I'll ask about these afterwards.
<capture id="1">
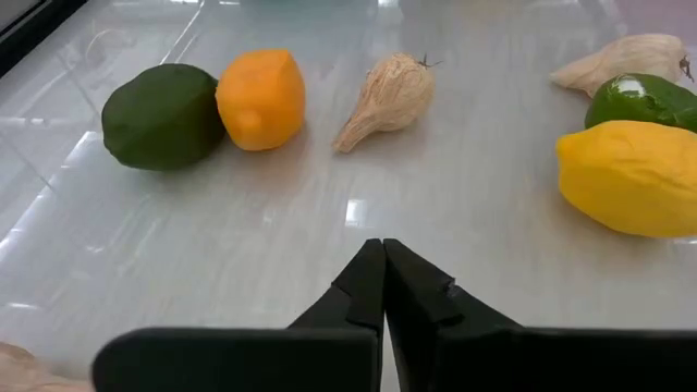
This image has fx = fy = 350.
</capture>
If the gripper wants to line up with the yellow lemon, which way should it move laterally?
right

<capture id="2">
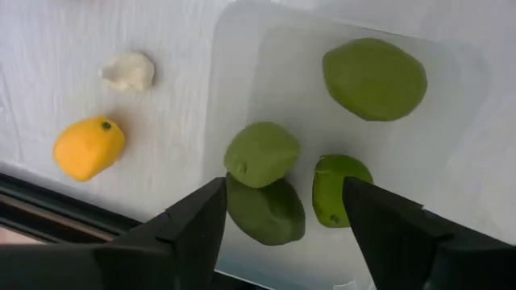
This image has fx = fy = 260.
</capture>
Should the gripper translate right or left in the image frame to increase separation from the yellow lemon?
right

